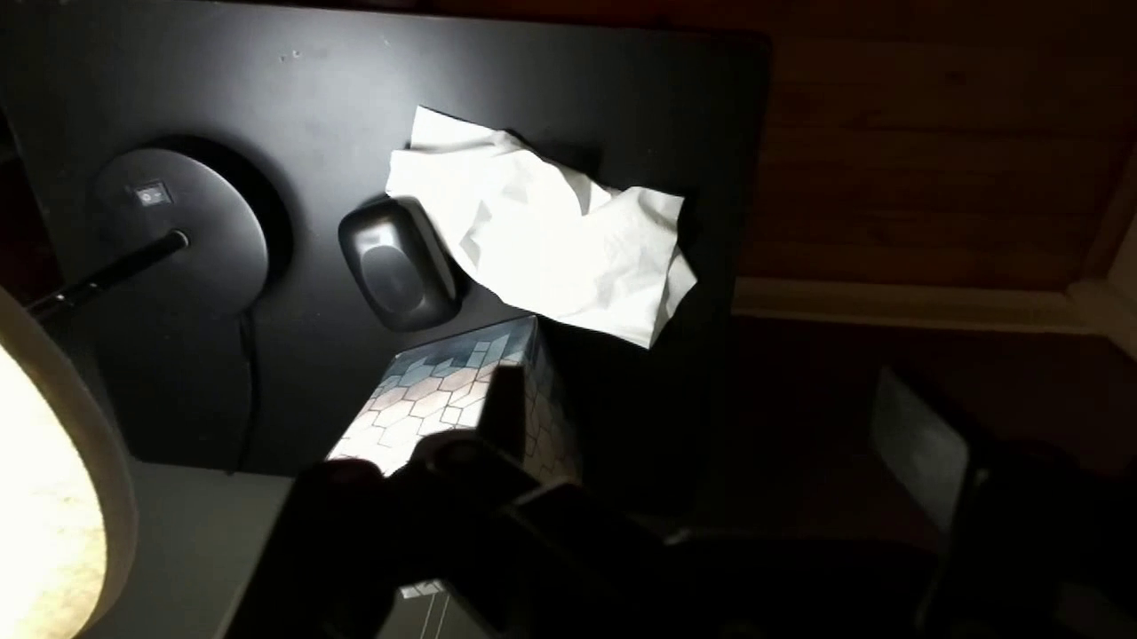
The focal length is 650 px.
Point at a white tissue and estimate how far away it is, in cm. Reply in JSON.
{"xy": [558, 240], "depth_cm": 41.7}
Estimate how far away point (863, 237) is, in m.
1.094
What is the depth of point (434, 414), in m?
0.372
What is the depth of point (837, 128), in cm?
100.9
